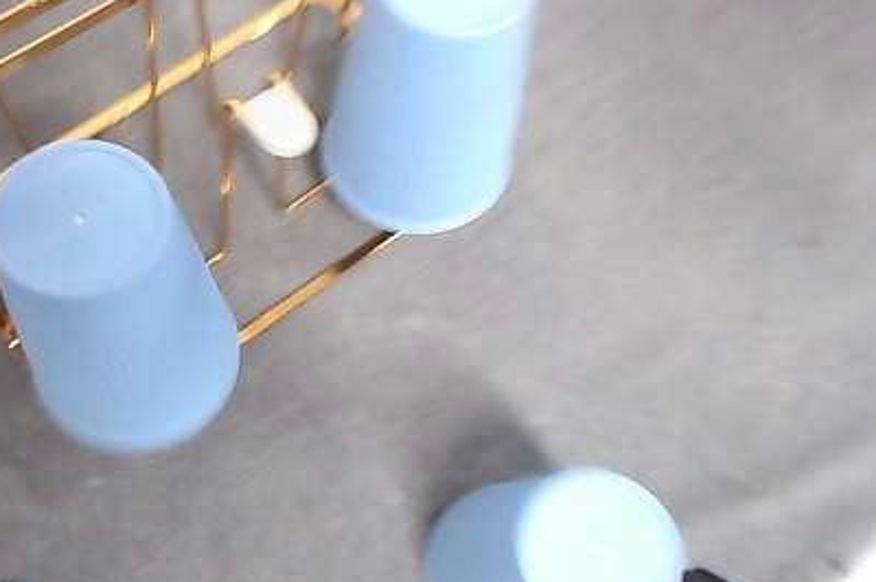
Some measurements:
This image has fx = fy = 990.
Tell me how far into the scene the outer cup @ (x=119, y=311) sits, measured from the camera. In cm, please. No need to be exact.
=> The outer cup @ (x=119, y=311) sits about 31 centimetres away.
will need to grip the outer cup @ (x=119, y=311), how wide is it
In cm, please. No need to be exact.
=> I'd say 6 centimetres.
